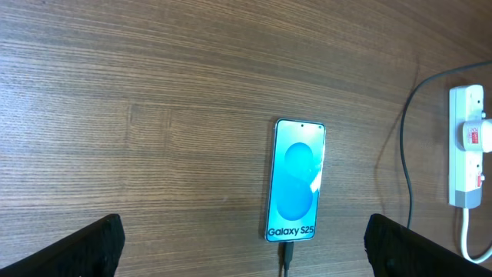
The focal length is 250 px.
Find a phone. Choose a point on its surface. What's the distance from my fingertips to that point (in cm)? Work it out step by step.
Where the fingertips would meet: pixel (243, 227), depth ≈ 9.5 cm
Phone: pixel (297, 158), depth ≈ 30.1 cm
Ahead = object depth − fingertip depth = 30.1 − 9.5 = 20.6 cm
Right of the fingertips ≈ 6.3 cm
Down from the fingertips ≈ -1.0 cm
Straight-line distance = √(ahead² + right² + down²) = √(20.6² + 6.3² + (-1.0)²) = 21.6 cm
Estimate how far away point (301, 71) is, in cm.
30.8
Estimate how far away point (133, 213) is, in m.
0.243
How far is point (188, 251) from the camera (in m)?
0.265
